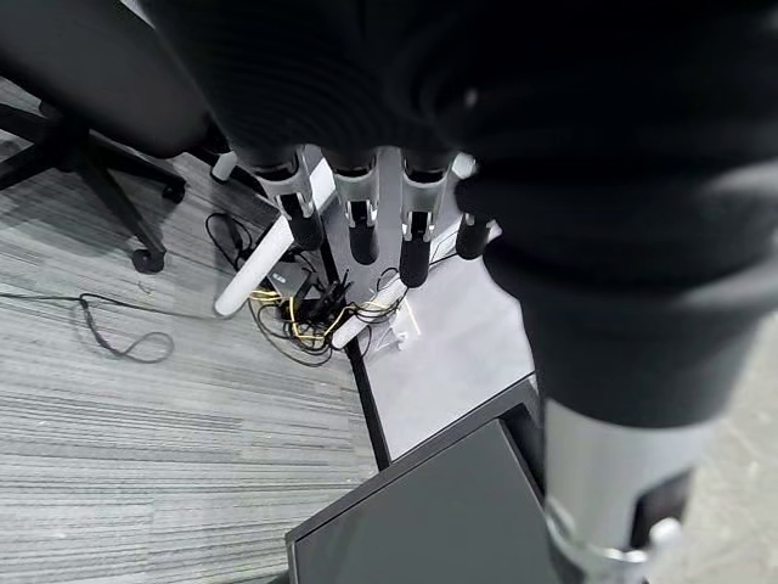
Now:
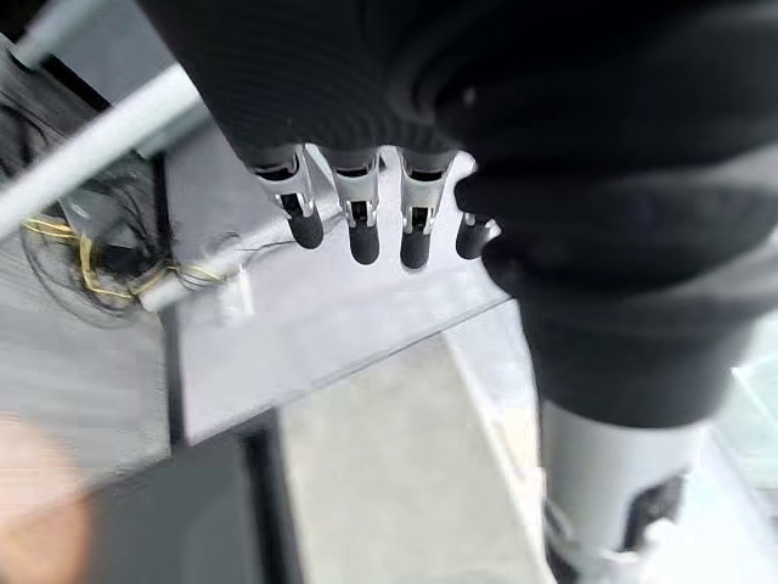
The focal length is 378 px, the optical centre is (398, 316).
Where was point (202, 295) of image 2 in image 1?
[377, 325]
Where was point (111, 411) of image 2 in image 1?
[328, 433]
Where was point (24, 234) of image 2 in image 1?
[250, 302]
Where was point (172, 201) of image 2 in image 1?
[335, 255]
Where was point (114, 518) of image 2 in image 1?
[384, 498]
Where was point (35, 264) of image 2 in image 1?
[260, 324]
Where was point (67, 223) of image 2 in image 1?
[273, 288]
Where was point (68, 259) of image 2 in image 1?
[279, 316]
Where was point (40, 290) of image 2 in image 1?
[266, 342]
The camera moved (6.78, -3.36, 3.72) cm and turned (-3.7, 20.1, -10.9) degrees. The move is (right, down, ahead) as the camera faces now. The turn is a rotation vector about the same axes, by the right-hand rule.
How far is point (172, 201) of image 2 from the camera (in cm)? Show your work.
Same point in image 1: (335, 255)
Lens distortion: small
Corrected for the turn = (335, 255) rotated by (3.7, -20.1, 10.9) degrees = (200, 194)
Disparity in x = 200 - 172 = 28 px
Pixels from centre = 200 - 398 = -198 px
Depth = (focal length · move right - pixels from centre · move ahead) / disparity = (378 · 6.78 - (-198) · 3.72) / 28 = (2562.84 - (-736.56)) / 28 = 3299.4 / 28 = 117.8 cm
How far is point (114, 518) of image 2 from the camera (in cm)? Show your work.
Same point in image 1: (384, 498)
Lens distortion: small
Corrected for the turn = (384, 498) rotated by (3.7, -20.1, 10.9) degrees = (211, 465)
Disparity in x = 211 - 114 = 97 px
Pixels from centre = 211 - 398 = -187 px
Depth = (focal length · move right - pixels from centre · move ahead) / disparity = (378 · 6.78 - (-187) · 3.72) / 97 = (2562.84 - (-695.64)) / 97 = 3258.48 / 97 = 33.6 cm
